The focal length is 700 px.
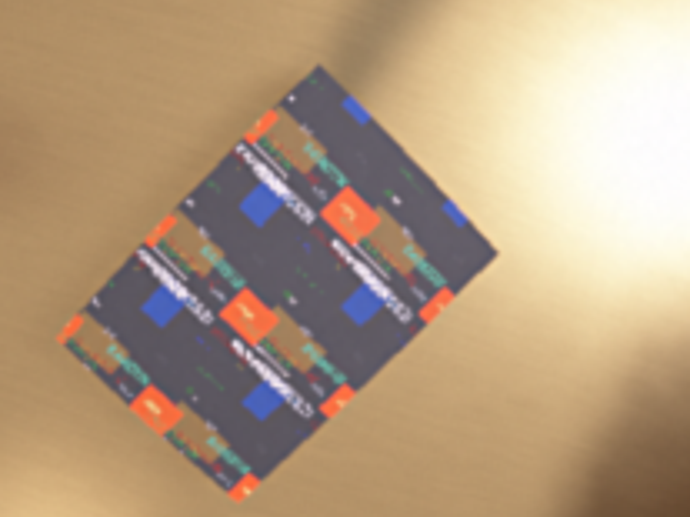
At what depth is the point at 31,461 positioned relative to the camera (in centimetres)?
36.6

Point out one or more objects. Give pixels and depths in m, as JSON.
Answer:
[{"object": "book", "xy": [278, 285], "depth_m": 0.337}]

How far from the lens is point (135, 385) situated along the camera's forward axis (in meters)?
0.336

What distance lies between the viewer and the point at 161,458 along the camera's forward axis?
374mm

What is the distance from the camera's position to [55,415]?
1.195 feet
